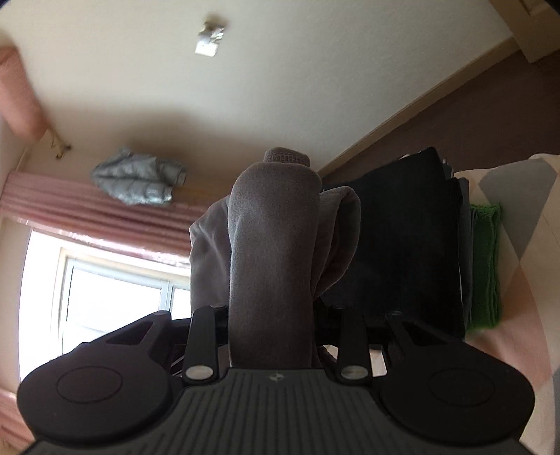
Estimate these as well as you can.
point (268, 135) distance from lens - 1.4 m
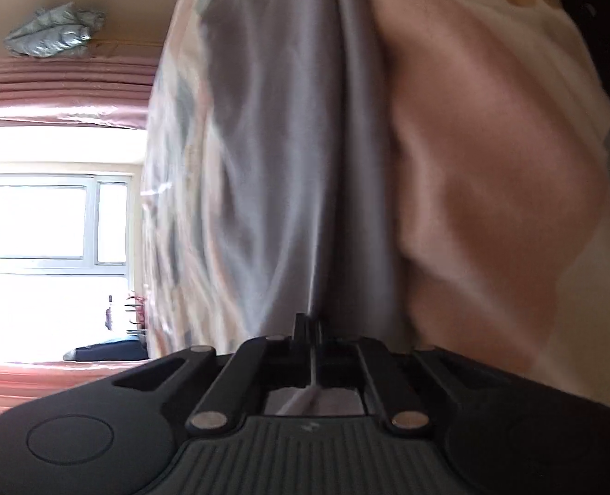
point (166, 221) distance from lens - 0.7 m
